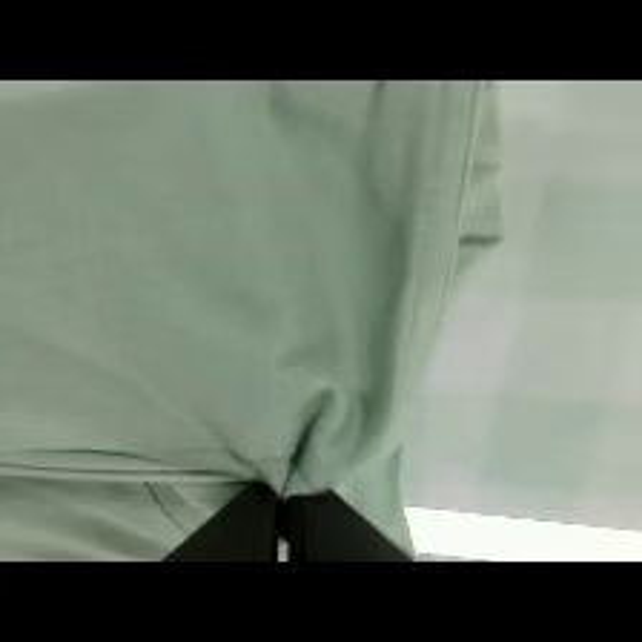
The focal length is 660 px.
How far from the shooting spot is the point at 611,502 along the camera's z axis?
0.269 meters

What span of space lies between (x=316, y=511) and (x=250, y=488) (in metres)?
0.024

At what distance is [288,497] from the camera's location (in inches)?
7.08

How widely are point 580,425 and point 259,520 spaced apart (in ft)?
0.517

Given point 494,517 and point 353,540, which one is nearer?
point 353,540

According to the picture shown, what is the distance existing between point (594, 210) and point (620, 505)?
126 millimetres

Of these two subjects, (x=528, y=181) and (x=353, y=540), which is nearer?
(x=353, y=540)

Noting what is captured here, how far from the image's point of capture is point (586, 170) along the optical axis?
212 mm

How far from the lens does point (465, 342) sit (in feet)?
0.785

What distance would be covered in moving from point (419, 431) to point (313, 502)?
4.04 inches

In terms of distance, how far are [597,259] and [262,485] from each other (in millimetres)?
140

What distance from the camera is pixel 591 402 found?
249 mm

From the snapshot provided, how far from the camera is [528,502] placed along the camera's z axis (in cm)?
27.0

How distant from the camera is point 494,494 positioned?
269 mm

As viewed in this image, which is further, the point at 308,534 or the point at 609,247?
the point at 609,247

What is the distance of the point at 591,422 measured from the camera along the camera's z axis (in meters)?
0.253

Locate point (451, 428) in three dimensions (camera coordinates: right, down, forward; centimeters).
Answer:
(6.8, 2.8, 25.5)

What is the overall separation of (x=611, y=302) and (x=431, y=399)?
0.233 feet

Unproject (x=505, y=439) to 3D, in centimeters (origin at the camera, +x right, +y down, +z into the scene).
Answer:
(8.9, 3.2, 25.7)

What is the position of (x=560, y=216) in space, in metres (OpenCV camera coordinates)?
(0.094, -0.047, 0.219)

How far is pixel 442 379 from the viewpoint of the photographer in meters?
0.246
